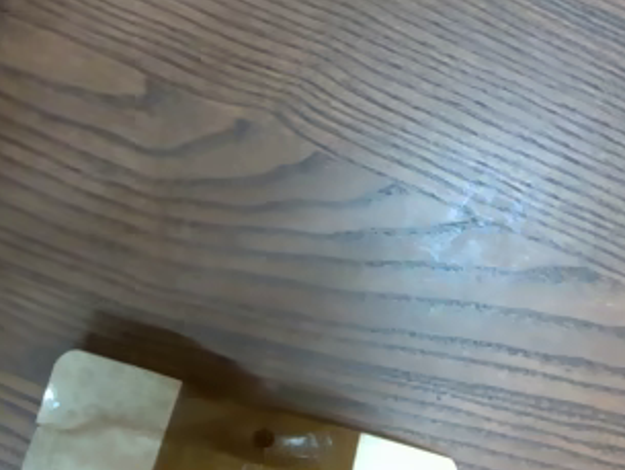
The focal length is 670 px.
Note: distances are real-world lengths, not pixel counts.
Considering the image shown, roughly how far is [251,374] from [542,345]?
114mm

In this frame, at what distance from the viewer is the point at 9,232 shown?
24.9 cm

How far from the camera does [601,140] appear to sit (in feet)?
0.834

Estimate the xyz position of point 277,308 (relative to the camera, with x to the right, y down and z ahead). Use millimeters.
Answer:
(-13, 28, 253)

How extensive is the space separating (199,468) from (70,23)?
16.5 centimetres

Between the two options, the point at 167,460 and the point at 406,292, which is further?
the point at 406,292

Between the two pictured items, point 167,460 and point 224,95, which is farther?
point 224,95

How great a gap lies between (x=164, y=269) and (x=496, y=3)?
0.521 feet

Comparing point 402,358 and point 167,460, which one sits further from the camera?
point 402,358

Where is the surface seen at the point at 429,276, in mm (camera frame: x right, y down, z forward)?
(45, 16, 254)

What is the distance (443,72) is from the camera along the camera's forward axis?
9.90 inches

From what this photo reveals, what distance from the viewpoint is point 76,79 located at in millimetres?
248

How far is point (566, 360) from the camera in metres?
0.257

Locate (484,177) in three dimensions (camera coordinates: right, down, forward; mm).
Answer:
(66, -21, 253)

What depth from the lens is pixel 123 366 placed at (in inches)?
9.22

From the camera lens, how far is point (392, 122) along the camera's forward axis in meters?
0.252

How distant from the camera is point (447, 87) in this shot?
0.252 meters

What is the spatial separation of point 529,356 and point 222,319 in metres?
0.121

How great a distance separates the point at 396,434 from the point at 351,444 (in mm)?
23

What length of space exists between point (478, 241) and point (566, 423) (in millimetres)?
82

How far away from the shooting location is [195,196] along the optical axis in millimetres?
251
